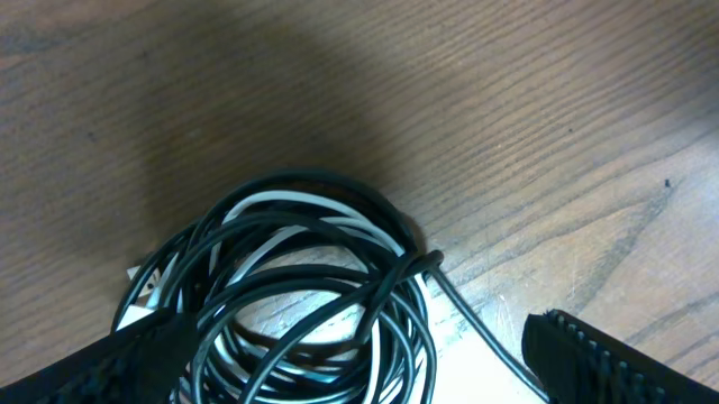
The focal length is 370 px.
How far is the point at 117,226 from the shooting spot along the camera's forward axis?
0.14 meters

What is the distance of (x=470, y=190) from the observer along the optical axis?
0.541 feet

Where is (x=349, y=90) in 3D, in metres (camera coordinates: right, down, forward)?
(-0.005, -0.048, 0.155)

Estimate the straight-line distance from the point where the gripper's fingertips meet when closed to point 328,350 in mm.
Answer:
71

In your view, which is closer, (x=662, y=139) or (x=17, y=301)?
(x=17, y=301)

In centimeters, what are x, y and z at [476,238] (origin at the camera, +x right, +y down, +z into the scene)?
(5.2, 1.6, 16.6)

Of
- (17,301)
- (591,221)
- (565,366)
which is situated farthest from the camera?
(591,221)

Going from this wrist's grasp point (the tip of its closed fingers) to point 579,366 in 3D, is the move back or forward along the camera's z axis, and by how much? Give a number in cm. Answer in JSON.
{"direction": "back", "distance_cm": 1.7}

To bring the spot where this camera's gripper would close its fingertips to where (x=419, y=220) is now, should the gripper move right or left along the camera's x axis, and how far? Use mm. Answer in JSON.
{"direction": "right", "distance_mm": 27}

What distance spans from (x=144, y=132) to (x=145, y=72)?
2.4cm

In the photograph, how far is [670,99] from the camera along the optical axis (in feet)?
0.58

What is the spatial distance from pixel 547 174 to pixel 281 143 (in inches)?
4.82

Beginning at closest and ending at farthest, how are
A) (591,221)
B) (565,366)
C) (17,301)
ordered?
1. (565,366)
2. (17,301)
3. (591,221)

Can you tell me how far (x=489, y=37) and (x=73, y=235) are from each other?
0.19 m

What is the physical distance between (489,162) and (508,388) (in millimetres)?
108

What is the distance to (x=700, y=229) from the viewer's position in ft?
0.60

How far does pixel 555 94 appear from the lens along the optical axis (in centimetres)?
16.9

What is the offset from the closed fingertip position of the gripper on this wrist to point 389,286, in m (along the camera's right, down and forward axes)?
(0.010, -0.005, 0.029)

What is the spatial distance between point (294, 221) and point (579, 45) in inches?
6.09

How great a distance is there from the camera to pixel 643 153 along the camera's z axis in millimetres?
177

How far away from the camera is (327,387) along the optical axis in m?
0.15

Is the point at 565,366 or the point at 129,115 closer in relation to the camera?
the point at 565,366

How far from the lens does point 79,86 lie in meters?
0.14

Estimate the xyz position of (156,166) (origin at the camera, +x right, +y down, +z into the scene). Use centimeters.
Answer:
(-8.3, -1.5, 14.6)

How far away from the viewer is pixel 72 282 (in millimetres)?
143
